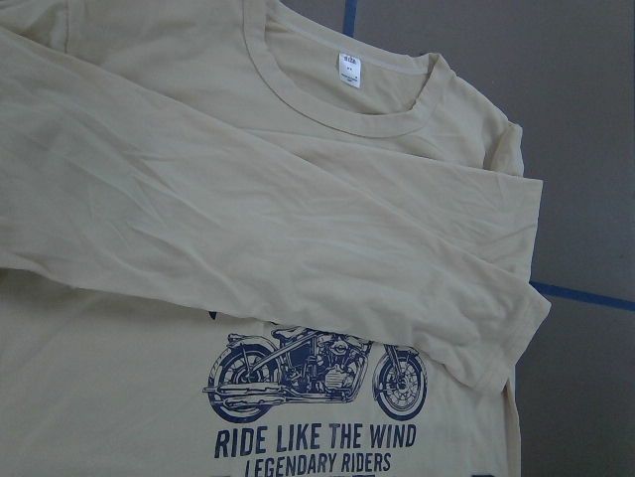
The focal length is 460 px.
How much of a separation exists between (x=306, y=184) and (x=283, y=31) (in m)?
0.118

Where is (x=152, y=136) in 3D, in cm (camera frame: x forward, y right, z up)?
(29.0, -10.4, 6.6)

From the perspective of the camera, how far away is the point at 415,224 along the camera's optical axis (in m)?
0.380

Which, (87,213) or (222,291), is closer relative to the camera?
(87,213)

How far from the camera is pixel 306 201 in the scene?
13.15 inches

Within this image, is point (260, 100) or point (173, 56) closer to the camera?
point (173, 56)

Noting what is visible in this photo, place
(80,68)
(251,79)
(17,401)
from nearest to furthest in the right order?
(17,401)
(80,68)
(251,79)

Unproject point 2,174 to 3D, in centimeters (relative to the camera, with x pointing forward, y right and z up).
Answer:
(25.2, -17.3, 3.7)

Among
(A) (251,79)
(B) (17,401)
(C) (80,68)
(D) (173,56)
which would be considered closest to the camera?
(B) (17,401)

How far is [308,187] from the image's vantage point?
336 millimetres

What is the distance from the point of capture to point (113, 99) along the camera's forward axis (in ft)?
0.931

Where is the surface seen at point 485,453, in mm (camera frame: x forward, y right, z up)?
(385, 140, -177)

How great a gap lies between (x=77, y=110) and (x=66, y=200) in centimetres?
5.5

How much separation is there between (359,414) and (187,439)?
0.123m

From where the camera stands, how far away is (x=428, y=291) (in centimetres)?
37.7

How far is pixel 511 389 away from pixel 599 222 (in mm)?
222

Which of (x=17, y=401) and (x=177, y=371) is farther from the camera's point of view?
(x=177, y=371)

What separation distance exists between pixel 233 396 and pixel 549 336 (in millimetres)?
310

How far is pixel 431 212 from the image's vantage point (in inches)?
15.33

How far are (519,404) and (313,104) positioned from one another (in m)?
0.317

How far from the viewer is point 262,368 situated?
0.310 m

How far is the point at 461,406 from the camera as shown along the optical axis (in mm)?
380

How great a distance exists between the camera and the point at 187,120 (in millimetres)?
302
